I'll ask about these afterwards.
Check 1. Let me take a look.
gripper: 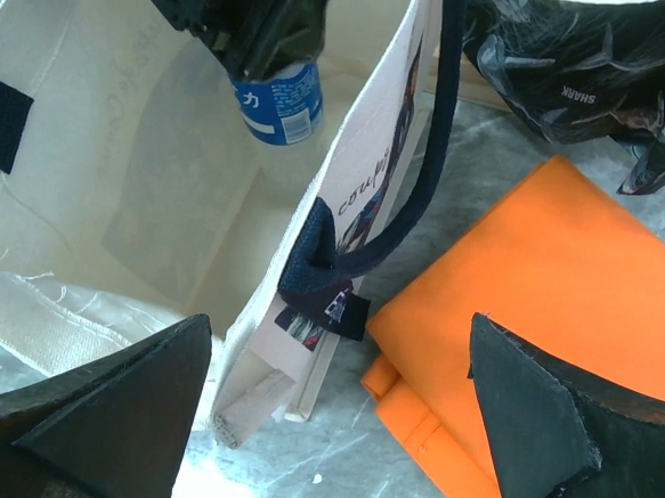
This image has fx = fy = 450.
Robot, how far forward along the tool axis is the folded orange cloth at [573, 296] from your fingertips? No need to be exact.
About 6 inches.
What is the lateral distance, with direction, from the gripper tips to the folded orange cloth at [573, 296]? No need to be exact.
7 inches to the right.
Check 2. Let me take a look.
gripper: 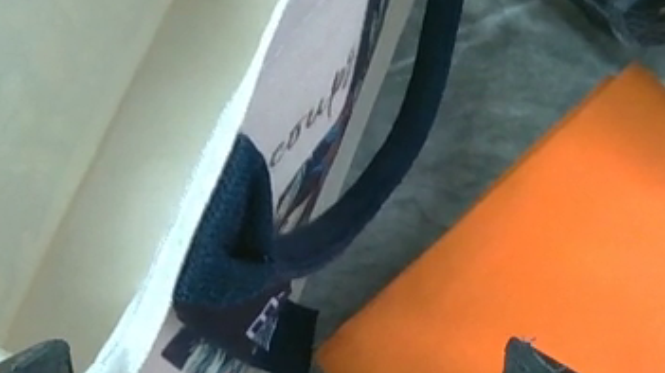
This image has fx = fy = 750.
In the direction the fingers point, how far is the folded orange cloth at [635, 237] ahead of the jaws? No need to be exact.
About 7 inches.
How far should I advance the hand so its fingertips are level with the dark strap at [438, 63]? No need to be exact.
About 6 inches.
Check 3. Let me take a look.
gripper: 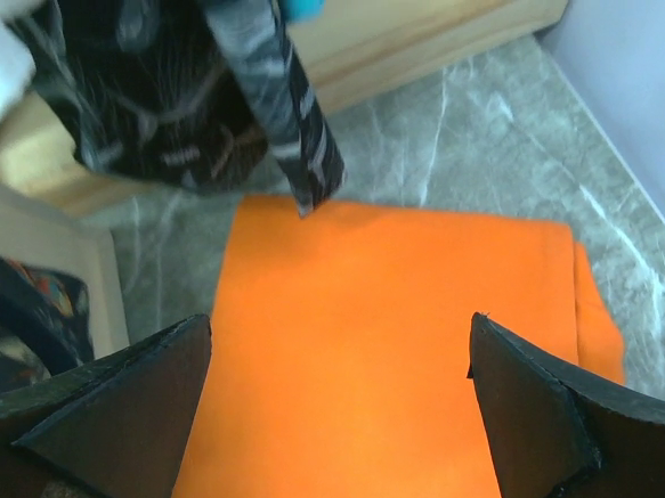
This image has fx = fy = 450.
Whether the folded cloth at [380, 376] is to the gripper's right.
Yes.
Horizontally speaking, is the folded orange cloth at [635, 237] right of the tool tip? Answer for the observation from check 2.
Yes.
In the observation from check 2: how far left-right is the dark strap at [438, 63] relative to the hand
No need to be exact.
2 inches to the right.
